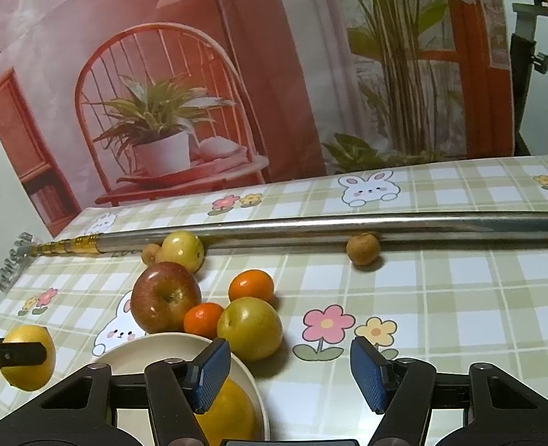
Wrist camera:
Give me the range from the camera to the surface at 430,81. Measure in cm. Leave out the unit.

55.2

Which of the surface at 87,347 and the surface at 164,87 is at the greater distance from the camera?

surface at 164,87

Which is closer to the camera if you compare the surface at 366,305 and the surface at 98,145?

surface at 366,305

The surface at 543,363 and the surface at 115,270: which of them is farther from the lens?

surface at 115,270

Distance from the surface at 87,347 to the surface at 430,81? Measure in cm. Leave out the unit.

65.8

